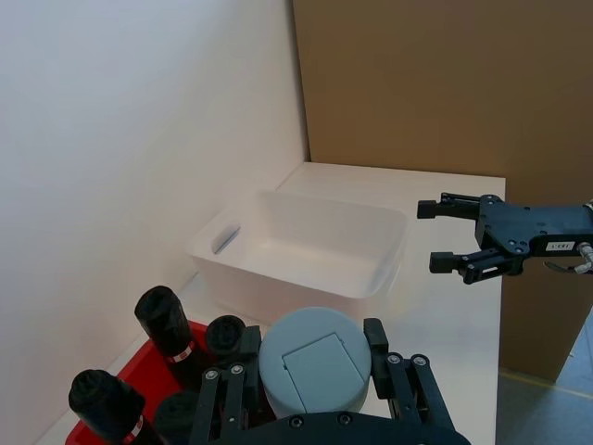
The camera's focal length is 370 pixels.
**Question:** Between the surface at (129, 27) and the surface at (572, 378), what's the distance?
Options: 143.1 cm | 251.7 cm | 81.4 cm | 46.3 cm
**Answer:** 143.1 cm

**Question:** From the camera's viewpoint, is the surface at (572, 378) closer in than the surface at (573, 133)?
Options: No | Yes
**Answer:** No

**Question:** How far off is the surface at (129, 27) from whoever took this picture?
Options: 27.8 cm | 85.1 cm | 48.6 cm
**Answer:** 48.6 cm

